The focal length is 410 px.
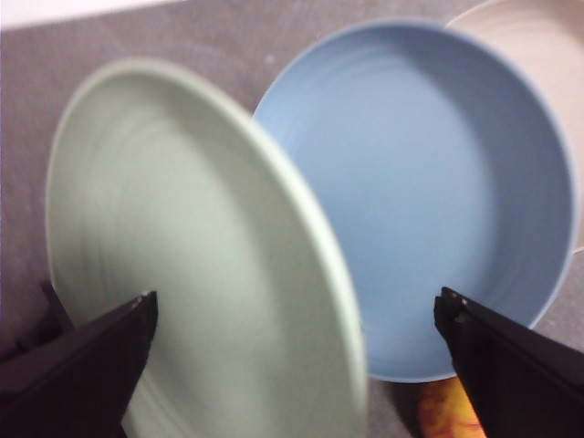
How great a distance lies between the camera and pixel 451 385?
0.078m

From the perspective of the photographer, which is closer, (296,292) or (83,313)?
(296,292)

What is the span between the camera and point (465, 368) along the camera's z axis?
0.084m

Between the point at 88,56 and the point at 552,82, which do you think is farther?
the point at 88,56

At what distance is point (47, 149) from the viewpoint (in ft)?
1.143

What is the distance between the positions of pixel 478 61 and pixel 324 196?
12.2 centimetres

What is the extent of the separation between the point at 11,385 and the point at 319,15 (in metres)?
0.545

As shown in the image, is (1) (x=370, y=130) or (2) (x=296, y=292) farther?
(1) (x=370, y=130)

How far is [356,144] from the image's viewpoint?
268 mm

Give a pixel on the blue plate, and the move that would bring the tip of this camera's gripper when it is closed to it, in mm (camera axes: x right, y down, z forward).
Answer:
(437, 182), offset (78, -48, 101)

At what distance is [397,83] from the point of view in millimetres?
247

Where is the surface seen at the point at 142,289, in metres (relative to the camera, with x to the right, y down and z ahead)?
(-0.079, 0.036, 0.212)

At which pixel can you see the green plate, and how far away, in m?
(192,246), 0.190 m

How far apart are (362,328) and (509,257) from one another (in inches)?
3.55

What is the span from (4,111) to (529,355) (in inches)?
16.87

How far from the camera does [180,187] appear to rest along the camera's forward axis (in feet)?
0.634

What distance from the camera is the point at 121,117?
0.679ft

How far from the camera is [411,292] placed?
24.4 centimetres

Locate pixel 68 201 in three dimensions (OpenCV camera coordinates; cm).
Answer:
(-13.4, -1.1, 24.3)
